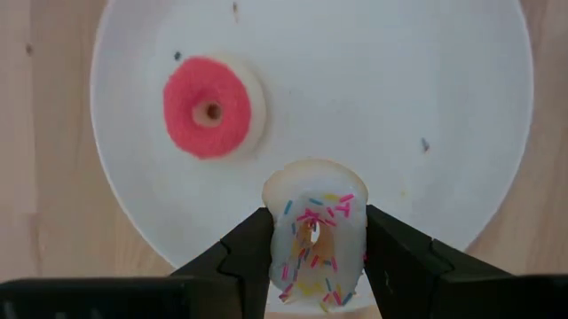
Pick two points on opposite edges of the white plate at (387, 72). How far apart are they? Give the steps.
Actual span ≈ 19.7 cm
Opposite edges: (95, 132), (527, 132)
Apparent span = 527 - 95 = 432 px
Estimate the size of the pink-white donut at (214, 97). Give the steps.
Actual span ≈ 4.2 cm
Opposite edges: (210, 57), (218, 157)
Apparent span = √((218 - 210)² + (157 - 57)²) = 100 px
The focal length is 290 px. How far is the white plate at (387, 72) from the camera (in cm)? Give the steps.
Depth = focal length · actual span / apparent span = 290 · 19.7 / 432 = 13.2 cm
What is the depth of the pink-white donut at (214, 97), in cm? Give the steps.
Depth = focal length · actual span / apparent span = 290 · 4.2 / 100 = 12.2 cm
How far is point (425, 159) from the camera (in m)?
0.14
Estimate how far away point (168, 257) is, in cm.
15.1
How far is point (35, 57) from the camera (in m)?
0.14
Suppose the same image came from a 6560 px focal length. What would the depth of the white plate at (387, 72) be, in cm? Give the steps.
Depth = focal length · actual span / apparent span = 6560 · 19.7 / 432 = 299.1 cm
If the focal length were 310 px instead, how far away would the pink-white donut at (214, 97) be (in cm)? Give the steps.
Depth = focal length · actual span / apparent span = 310 · 4.2 / 100 = 13.0 cm
